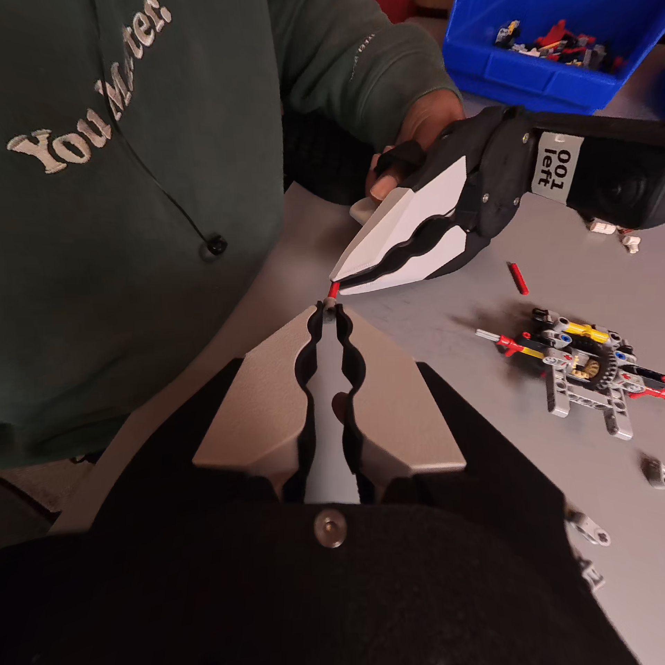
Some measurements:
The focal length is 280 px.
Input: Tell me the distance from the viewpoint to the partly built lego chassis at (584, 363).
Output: That's 185 millimeters.
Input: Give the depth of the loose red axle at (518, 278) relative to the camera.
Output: Around 233 millimeters.
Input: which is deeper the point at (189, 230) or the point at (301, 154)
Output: the point at (301, 154)
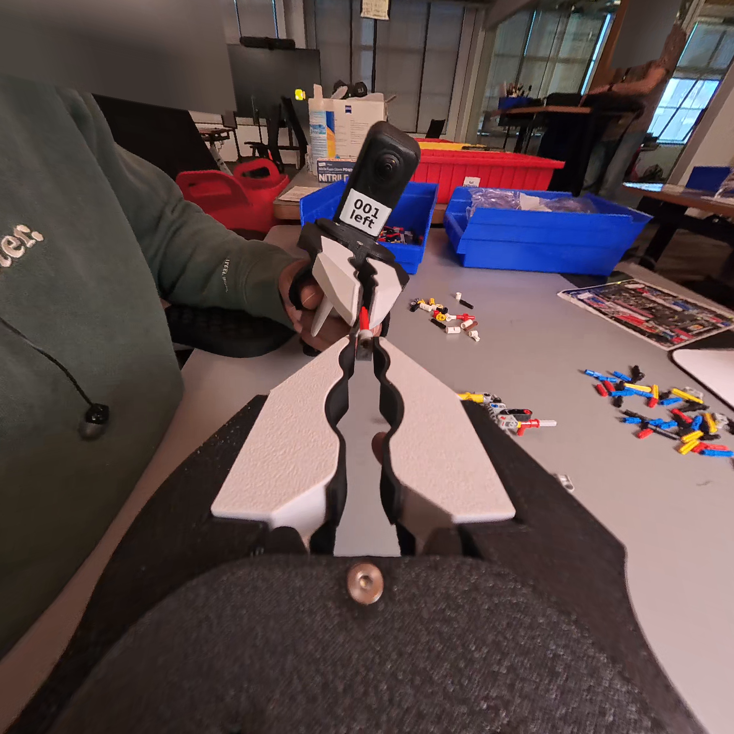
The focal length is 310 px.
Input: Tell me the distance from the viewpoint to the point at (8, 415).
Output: That's 157 millimeters.
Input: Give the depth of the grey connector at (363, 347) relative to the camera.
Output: Around 152 millimeters.
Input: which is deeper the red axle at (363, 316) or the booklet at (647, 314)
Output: the booklet
